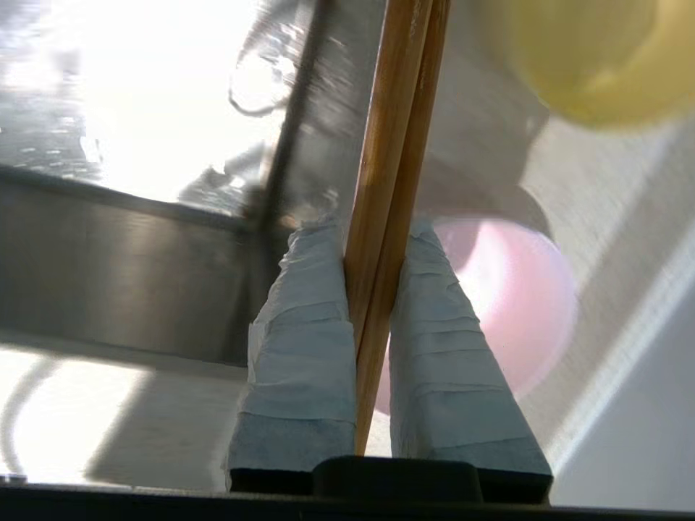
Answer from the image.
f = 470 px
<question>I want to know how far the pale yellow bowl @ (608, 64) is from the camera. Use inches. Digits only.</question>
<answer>9.6</answer>
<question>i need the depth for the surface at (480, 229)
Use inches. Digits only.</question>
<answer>10.3</answer>
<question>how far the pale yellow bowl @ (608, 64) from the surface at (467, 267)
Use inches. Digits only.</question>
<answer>4.9</answer>
